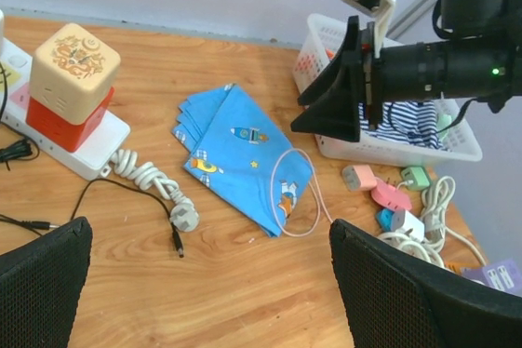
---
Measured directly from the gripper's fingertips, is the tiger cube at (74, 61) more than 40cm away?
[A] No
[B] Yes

A

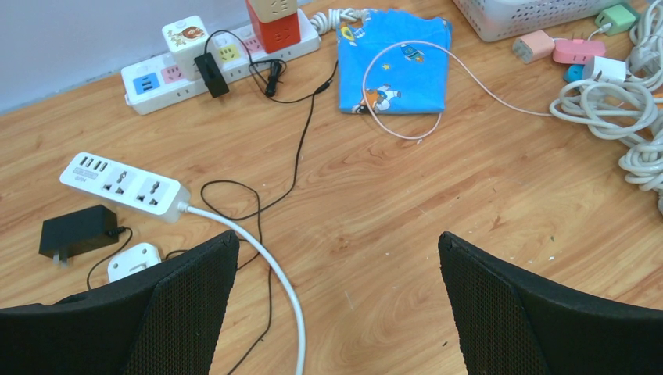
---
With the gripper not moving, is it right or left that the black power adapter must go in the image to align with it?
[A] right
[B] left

A

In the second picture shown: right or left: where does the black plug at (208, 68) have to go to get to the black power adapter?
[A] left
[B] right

A

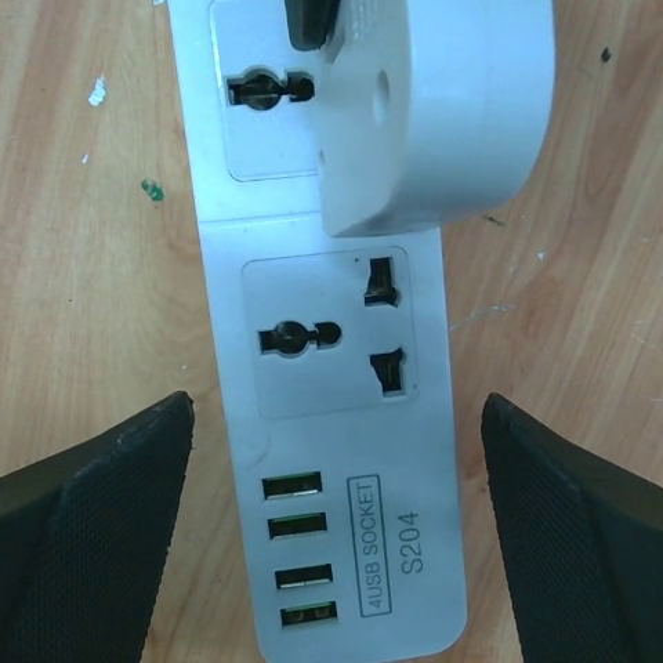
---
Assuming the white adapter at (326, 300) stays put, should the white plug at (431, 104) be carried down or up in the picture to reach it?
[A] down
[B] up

A

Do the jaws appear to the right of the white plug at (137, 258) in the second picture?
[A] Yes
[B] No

A

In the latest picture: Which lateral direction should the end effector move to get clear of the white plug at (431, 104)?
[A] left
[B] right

A

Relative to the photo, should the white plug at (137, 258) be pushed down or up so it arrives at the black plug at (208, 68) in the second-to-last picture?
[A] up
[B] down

A

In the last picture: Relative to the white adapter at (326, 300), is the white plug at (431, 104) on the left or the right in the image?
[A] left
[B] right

B

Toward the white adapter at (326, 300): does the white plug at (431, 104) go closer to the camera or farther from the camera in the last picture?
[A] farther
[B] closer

A

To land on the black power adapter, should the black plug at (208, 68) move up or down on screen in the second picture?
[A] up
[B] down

B

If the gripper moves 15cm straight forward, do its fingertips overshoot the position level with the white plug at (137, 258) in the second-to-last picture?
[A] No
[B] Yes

B

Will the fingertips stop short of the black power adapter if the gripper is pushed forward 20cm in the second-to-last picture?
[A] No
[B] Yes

A

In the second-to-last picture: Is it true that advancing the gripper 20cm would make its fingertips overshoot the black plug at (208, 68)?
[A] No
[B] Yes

A

